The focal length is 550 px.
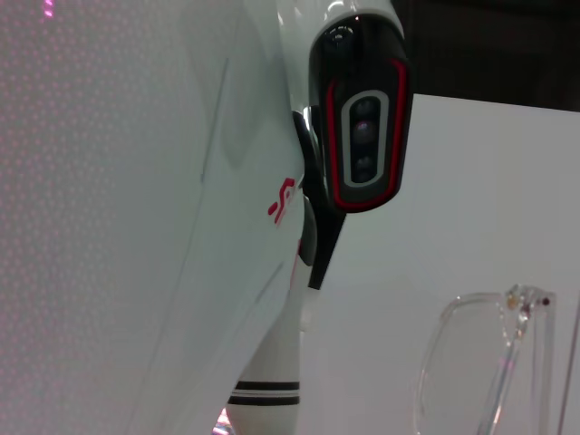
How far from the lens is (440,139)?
980 millimetres

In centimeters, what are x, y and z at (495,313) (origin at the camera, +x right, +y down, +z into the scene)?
(29.8, 14.0, 82.5)

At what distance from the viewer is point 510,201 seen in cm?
90.3

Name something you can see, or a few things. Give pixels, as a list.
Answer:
- glasses (494, 363)

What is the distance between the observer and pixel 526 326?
81.0cm

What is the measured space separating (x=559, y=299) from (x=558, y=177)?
209 millimetres

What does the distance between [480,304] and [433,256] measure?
104 mm

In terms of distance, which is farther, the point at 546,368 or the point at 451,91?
the point at 451,91

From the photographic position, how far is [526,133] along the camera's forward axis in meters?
0.95

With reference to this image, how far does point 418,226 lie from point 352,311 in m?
0.18

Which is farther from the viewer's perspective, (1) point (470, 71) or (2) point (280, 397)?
(1) point (470, 71)

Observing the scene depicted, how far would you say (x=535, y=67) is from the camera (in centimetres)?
140.6

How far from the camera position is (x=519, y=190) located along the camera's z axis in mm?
908

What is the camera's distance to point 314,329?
873 mm

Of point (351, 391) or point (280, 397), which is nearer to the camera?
point (280, 397)

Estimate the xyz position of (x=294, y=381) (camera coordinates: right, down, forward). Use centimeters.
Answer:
(-0.1, 13.8, 46.9)

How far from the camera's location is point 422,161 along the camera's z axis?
96.8 centimetres

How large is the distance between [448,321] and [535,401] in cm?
15.7
